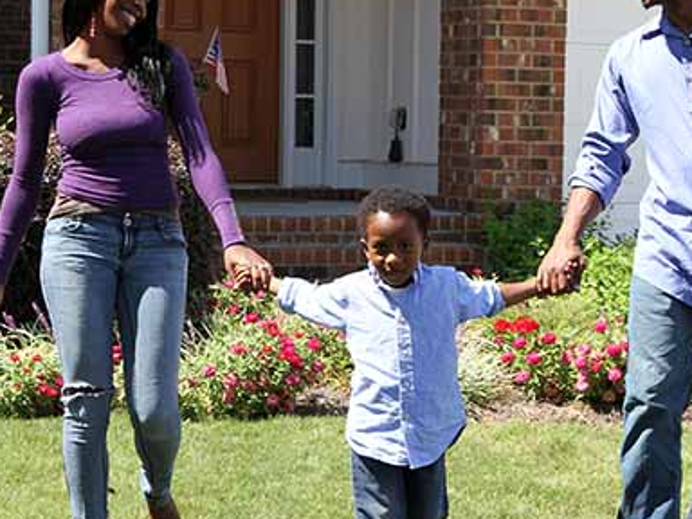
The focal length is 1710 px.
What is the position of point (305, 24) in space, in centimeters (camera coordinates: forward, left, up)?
(1287, 31, 177)

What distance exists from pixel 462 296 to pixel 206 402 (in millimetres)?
2915

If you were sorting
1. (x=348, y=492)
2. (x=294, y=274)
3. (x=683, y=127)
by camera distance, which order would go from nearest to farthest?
(x=683, y=127) → (x=348, y=492) → (x=294, y=274)

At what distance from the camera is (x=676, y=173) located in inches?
183

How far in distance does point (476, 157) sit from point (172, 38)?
289 centimetres

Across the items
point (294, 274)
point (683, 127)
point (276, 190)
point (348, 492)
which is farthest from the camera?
point (276, 190)

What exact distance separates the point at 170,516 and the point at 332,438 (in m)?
1.78

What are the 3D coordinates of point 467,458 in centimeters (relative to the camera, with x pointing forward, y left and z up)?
(675, -48, -79)

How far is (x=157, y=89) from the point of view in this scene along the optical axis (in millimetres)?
4835

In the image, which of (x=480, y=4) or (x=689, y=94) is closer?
(x=689, y=94)

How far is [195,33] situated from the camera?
502 inches

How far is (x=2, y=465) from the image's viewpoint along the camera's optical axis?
6.51 m

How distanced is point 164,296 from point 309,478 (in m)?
1.68

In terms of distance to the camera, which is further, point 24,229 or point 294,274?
point 294,274

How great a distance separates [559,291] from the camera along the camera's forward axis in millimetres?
4435

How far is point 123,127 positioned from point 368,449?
3.68ft

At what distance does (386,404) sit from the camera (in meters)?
4.63

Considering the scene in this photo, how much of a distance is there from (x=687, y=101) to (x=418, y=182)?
7.68 metres

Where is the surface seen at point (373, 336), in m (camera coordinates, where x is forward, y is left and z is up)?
(4.66, -0.08, -0.21)

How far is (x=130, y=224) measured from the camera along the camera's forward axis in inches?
191

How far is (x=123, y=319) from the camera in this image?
4.92 meters

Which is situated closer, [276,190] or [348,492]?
[348,492]

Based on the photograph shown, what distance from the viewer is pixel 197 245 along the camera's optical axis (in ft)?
28.5
